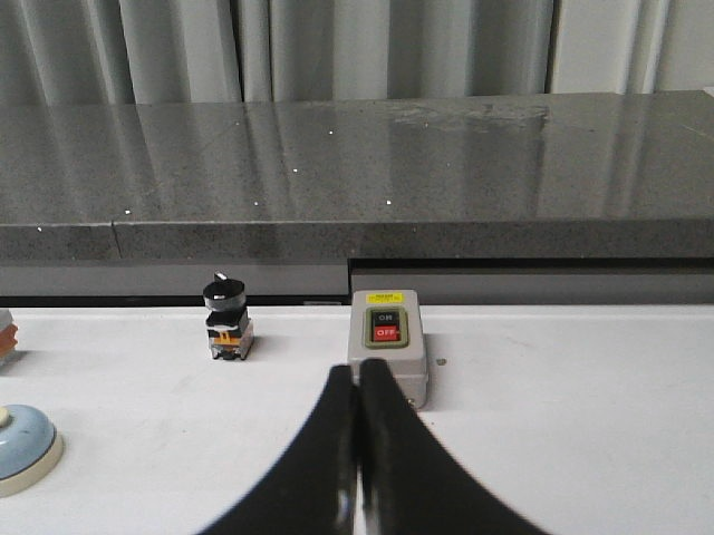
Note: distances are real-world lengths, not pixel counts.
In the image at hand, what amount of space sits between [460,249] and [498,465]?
202mm

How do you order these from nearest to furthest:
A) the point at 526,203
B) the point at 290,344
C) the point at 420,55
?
the point at 290,344 → the point at 526,203 → the point at 420,55

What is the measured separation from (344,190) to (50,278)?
12.46 inches

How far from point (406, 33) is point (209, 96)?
397mm

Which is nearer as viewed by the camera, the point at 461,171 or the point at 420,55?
the point at 461,171

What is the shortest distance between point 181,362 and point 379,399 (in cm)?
42.1

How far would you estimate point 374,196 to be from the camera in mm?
564

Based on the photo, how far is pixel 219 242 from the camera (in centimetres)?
52.1

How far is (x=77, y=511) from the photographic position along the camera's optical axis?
0.35m

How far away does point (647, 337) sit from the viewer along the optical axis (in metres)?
0.49

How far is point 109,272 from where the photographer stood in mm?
561

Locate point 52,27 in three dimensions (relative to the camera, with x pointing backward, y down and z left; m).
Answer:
(-1.049, -0.431, 0.569)

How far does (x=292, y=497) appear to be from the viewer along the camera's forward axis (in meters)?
0.07

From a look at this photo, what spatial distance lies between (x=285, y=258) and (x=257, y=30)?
644 millimetres

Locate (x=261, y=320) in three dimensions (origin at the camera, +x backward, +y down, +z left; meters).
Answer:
(-0.534, 0.064, 0.089)

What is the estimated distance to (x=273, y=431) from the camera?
40.2cm

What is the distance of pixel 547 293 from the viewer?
1.775 ft

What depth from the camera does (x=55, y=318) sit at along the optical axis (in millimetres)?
551

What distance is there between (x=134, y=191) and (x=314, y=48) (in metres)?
0.59

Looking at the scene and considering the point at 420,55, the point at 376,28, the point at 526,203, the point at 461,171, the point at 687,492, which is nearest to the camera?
the point at 687,492

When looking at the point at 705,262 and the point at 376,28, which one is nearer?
the point at 705,262

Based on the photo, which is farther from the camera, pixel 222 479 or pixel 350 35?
pixel 350 35

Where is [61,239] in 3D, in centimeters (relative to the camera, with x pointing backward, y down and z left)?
(-52.9, -1.5, 27.8)
